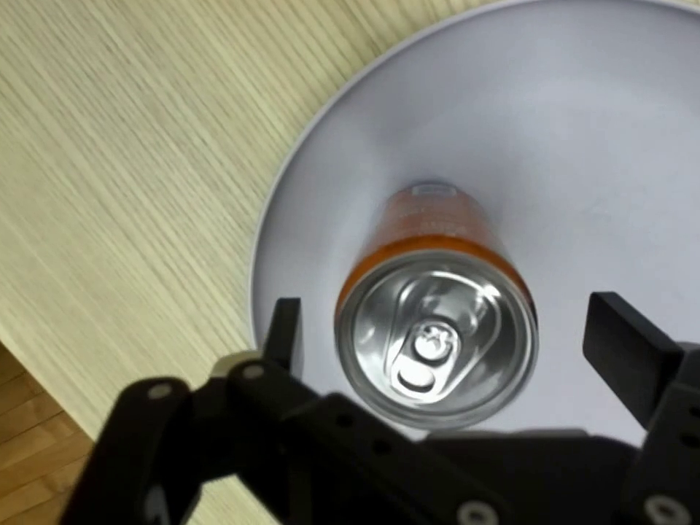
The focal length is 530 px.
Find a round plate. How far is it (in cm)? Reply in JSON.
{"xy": [607, 111], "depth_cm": 21.6}
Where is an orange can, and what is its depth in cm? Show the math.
Pixel: (435, 325)
Edges: (341, 362), (512, 264)
Size in the image = sqrt((512 - 341)**2 + (362 - 264)**2) = 197 px
Actual size ~ 5.4 cm
Depth = focal length * actual size / size in the image = 530 * 5.4 / 197 = 14.5 cm
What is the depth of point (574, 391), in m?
0.255
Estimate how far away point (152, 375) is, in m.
0.280
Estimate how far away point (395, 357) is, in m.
0.146
